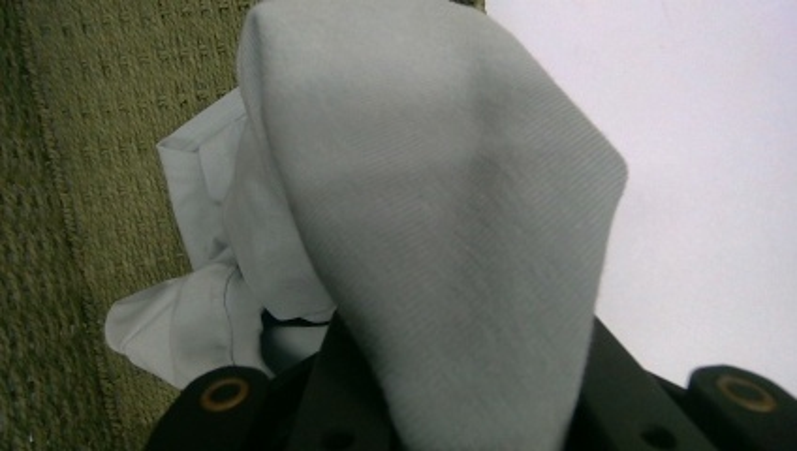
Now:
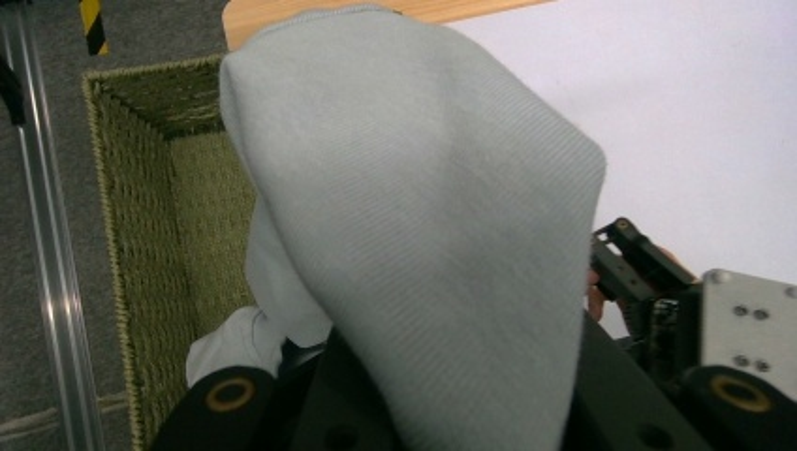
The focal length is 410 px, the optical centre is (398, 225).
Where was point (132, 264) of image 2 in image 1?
out of view
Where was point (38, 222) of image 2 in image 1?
out of view
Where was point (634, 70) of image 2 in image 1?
out of view
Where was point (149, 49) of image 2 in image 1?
out of view
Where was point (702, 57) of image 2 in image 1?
out of view
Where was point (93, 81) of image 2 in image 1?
out of view
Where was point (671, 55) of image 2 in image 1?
out of view
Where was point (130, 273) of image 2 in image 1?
out of view
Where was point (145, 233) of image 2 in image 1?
out of view
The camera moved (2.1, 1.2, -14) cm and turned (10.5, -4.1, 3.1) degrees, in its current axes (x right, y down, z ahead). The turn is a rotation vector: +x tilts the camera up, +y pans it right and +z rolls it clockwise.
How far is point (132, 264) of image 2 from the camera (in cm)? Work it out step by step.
Same point in image 1: out of view, so can't triangulate
Estimated depth ≈ 32.1 cm
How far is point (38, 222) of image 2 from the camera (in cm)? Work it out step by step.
Same point in image 1: out of view, so can't triangulate
Estimated depth ≈ 109.6 cm
